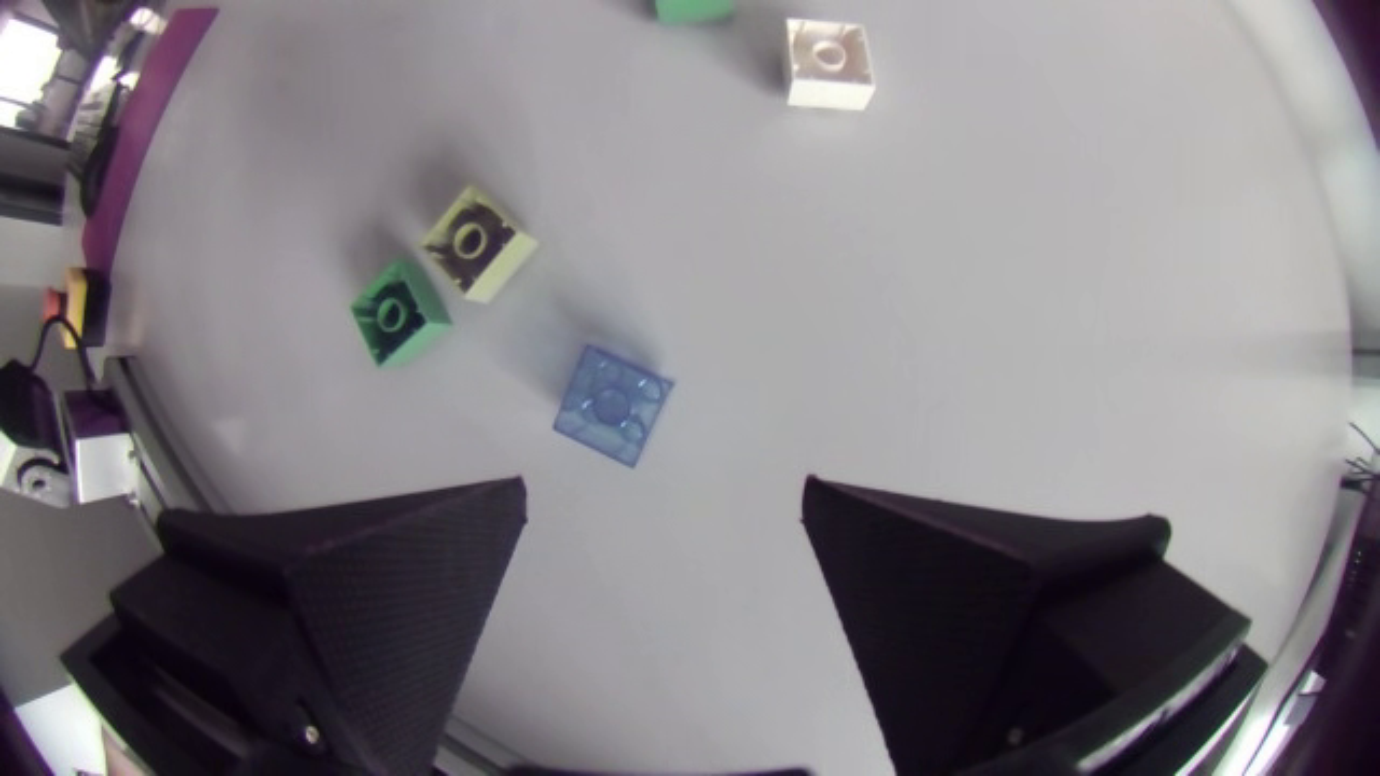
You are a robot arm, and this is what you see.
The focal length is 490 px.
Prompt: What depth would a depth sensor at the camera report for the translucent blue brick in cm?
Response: roughly 16.0 cm

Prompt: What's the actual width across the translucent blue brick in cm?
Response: roughly 3.1 cm

